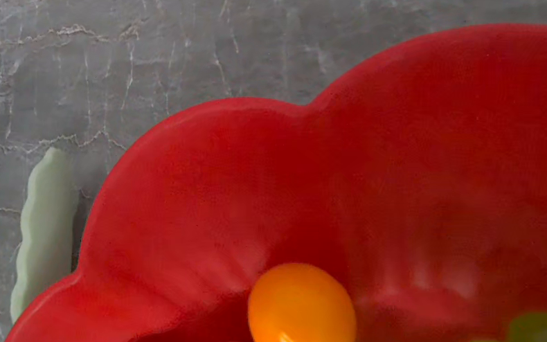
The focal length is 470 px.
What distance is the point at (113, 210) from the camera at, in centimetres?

14.8 cm.

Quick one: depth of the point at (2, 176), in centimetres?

22.1 cm.

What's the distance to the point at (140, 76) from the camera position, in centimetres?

21.4 cm.

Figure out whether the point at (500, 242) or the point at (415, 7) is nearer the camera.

The point at (500, 242).

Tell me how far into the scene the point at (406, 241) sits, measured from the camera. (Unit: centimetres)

16.6 cm.

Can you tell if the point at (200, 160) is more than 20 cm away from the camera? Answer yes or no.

No.

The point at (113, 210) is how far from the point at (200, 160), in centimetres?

3.3 cm.

